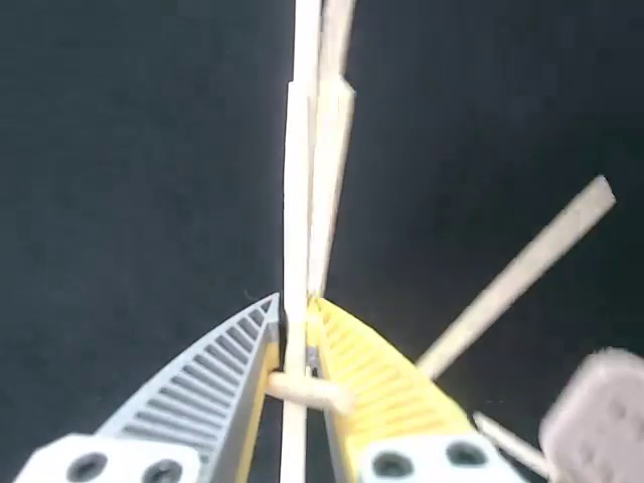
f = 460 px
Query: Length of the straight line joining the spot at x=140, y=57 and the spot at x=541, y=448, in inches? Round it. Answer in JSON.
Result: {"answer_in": 12}
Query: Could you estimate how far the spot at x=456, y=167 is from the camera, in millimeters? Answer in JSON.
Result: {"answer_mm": 232}
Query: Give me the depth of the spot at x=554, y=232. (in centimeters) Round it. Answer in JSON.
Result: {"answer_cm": 23}
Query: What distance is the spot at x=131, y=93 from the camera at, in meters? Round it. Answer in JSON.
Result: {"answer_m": 0.23}
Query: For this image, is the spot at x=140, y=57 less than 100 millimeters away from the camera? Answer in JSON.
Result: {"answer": false}
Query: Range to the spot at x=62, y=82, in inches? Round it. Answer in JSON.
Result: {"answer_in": 9}
